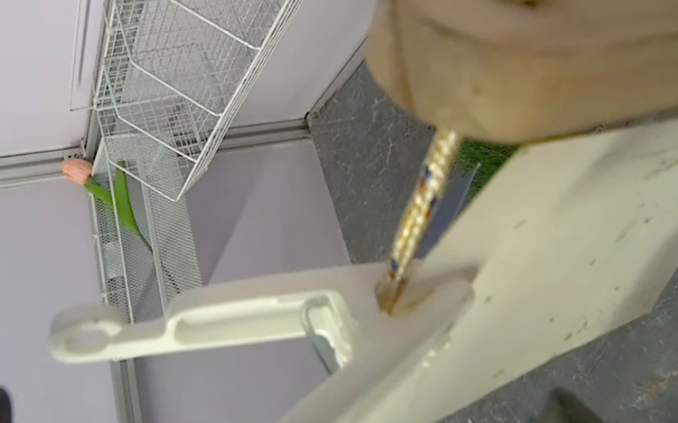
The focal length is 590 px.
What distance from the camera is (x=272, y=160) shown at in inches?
42.34

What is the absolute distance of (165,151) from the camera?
81.2 cm

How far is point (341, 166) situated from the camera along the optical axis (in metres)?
0.98

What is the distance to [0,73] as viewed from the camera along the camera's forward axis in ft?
2.10

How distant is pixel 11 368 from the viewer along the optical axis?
0.82 m

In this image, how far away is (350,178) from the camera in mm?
957

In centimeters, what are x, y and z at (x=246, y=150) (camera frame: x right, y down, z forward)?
(-16.9, -10.7, 106.2)

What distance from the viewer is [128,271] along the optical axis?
0.88m

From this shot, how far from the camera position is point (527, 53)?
0.07m

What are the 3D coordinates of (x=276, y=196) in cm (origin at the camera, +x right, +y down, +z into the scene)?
(-11.5, -3.1, 105.7)

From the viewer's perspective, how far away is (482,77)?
0.221ft

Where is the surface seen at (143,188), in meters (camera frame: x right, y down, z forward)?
(-0.272, -0.032, 0.799)
